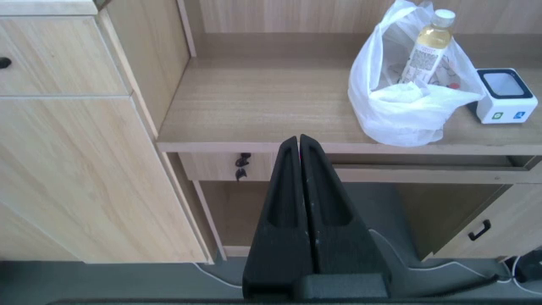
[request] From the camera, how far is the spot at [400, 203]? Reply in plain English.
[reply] The camera is separated from the spot at [400, 203] by 110.7 centimeters.
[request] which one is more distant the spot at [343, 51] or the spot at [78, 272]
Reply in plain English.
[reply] Between the spot at [343, 51] and the spot at [78, 272], the one lying at greater depth is the spot at [78, 272].
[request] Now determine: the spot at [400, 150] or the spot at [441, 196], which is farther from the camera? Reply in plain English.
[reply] Seen from the camera, of the spot at [400, 150] and the spot at [441, 196] the further one is the spot at [441, 196].
